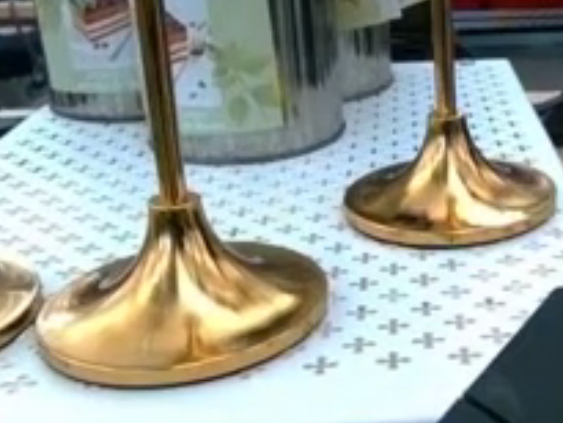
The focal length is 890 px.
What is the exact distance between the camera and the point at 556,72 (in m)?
3.472

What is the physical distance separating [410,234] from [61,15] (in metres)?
0.204

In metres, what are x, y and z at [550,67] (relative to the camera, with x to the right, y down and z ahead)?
(1.096, -0.593, 3.510)

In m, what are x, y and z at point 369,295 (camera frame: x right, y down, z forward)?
(0.023, 0.022, 0.232)

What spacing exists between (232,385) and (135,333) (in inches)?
0.97

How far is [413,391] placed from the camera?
189 millimetres

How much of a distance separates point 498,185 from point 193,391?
0.116 metres

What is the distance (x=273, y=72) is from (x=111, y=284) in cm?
13.1

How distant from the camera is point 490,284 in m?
0.230

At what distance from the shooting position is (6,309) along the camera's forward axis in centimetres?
23.6

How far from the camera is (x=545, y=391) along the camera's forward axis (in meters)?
0.074

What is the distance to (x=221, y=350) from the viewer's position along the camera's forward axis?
0.204m

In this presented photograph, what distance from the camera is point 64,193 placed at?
0.328 metres

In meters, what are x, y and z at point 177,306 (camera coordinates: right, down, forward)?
(-0.021, 0.021, 0.210)

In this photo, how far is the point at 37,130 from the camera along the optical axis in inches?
15.70

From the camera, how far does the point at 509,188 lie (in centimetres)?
26.8

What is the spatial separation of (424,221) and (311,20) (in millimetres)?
110
